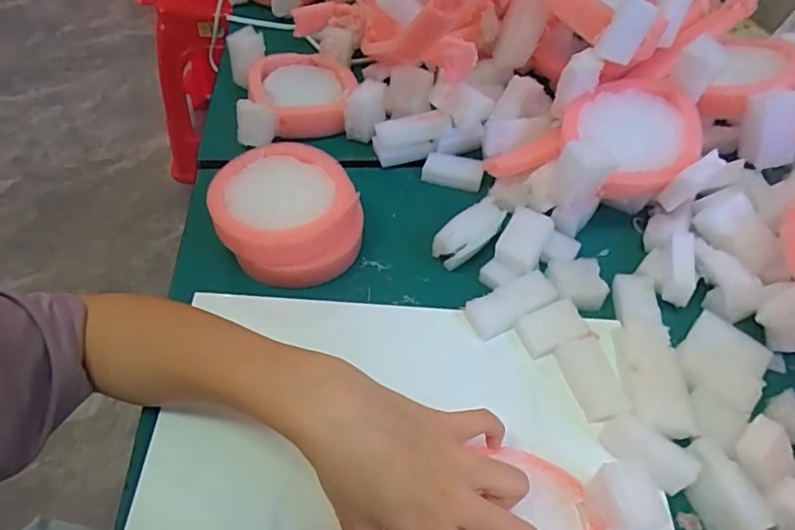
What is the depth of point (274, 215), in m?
0.39
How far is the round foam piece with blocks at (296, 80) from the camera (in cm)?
51.9
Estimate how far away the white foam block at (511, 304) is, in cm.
38.2
